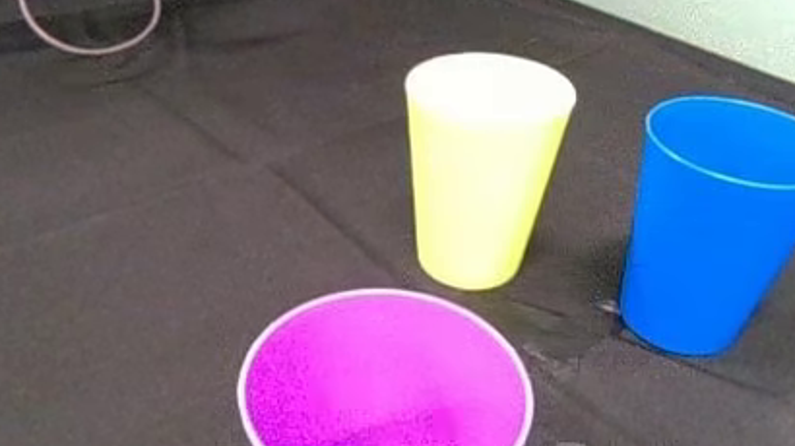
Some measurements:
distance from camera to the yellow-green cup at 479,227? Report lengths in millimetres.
297mm.
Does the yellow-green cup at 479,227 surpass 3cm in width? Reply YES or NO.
YES.
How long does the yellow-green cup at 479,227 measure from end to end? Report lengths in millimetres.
97mm.
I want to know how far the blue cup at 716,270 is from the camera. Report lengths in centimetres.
25.9cm.
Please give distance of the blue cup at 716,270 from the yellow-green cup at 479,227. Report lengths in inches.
3.3in.
